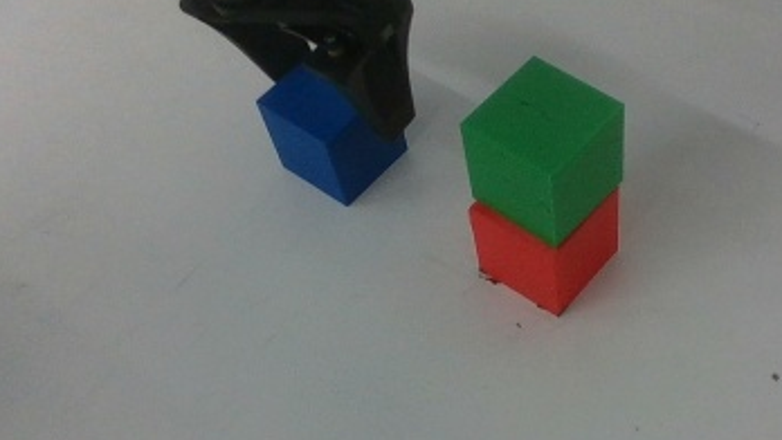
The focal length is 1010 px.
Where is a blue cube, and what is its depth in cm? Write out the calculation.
Location: (333, 151)
Opposite edges: (265, 94), (378, 176)
Size in the image = sqrt((378 - 265)**2 + (176 - 94)**2) = 140 px
Physical size ~ 7.0 cm
Distance from the camera = focal length * physical size / size in the image = 1010 * 7.0 / 140 = 50.5 cm
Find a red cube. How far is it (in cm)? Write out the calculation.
Location: (542, 272)
Opposite edges: (480, 262), (617, 251)
Size in the image = sqrt((617 - 480)**2 + (262 - 251)**2) = 137 px
Physical size ~ 6.6 cm
Distance from the camera = focal length * physical size / size in the image = 1010 * 6.6 / 137 = 48.7 cm
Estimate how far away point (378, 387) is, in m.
0.470
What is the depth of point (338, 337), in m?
0.486
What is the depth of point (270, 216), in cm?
53.1
